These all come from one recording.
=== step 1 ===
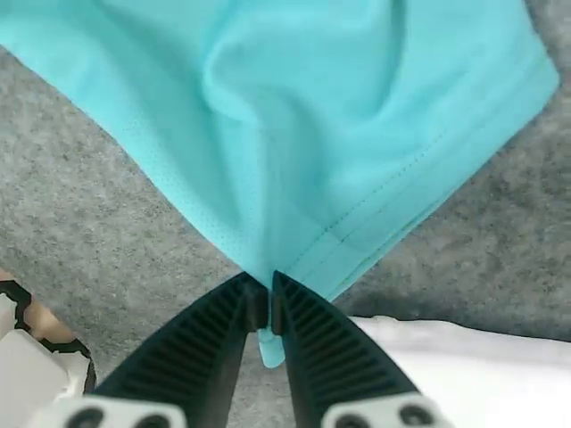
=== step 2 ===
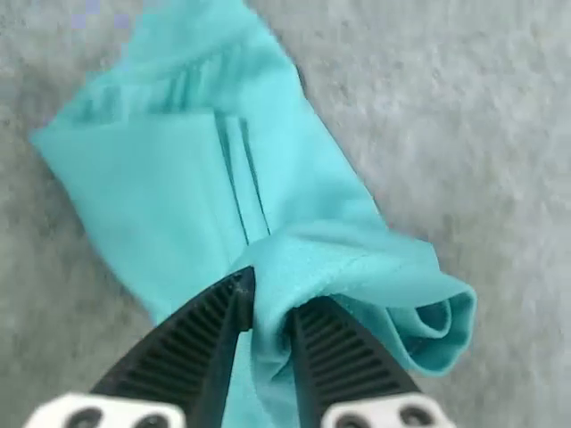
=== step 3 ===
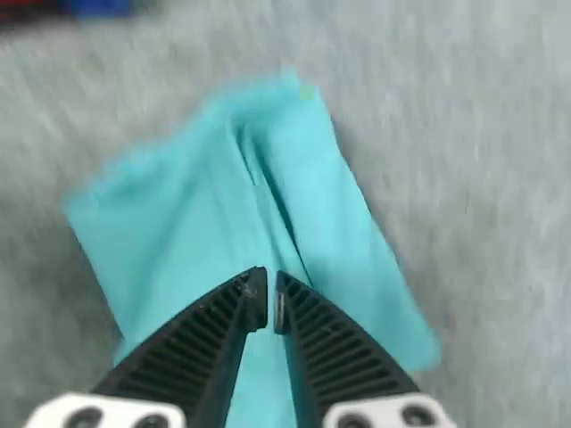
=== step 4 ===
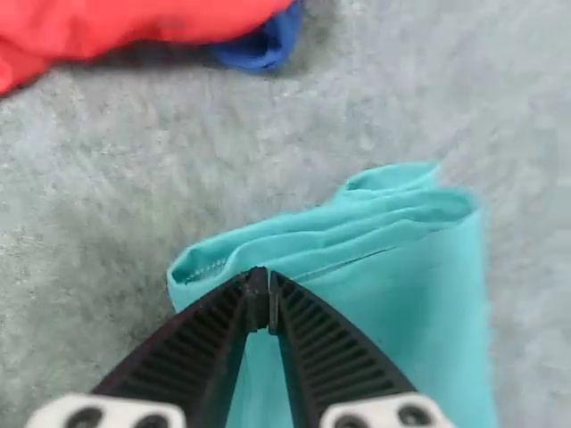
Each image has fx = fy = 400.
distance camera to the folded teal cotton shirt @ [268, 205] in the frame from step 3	20 cm
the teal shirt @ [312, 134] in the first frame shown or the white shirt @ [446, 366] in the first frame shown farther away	the white shirt
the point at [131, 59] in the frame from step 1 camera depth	15 cm
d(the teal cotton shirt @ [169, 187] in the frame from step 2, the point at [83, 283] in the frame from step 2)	7 cm
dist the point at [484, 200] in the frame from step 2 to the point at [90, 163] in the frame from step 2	21 cm
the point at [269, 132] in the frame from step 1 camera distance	15 cm
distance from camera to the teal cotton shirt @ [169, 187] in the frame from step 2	19 cm
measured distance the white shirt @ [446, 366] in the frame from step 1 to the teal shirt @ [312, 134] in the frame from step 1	12 cm
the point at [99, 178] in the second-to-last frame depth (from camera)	19 cm
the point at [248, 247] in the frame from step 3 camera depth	20 cm
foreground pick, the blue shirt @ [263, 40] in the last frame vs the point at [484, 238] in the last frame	the blue shirt @ [263, 40] in the last frame
